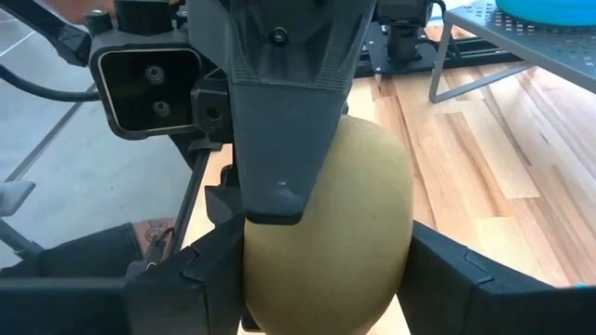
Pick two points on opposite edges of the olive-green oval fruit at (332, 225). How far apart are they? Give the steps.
True span ≈ 4.5 cm
Edges: (245, 225), (412, 225)
Apparent span = 412 − 245 = 167 px
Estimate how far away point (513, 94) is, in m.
0.505
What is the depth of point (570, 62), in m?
0.299
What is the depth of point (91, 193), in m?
1.748
